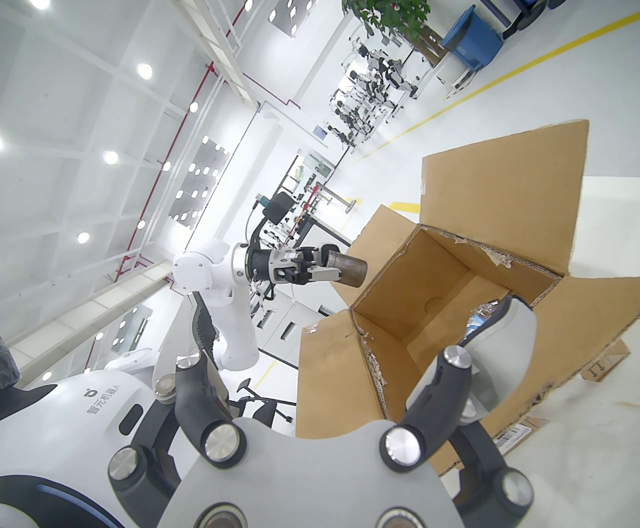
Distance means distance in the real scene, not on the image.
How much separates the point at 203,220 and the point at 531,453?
20.996 feet

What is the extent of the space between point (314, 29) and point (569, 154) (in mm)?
6174

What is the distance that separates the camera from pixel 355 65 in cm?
438.2

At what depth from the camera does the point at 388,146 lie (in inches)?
160.59

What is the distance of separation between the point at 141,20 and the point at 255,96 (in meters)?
2.36

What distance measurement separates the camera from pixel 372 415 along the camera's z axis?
0.29 metres

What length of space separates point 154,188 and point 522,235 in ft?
19.91

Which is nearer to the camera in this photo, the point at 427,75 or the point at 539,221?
the point at 539,221

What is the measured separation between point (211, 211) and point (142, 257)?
1901mm

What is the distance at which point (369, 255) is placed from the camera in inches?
21.42

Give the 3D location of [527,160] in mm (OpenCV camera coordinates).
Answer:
(190, -95, 209)

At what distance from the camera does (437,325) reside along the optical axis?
50.7cm

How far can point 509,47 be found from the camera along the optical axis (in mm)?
2179

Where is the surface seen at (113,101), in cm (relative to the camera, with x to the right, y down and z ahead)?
(-287.0, -232.7, 320.7)

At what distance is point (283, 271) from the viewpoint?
40.2 cm

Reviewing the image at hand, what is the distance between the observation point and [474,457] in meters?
0.08

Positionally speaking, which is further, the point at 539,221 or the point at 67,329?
the point at 67,329

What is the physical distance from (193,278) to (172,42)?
5.14 metres

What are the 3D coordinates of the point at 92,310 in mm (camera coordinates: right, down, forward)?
(-4007, 807, 4238)

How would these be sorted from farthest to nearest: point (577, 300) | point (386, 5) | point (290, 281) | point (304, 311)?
point (386, 5) → point (304, 311) → point (290, 281) → point (577, 300)

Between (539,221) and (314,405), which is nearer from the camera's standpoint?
(539,221)

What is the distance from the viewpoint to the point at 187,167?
5.15 m

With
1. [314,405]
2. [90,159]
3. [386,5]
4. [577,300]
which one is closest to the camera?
[577,300]
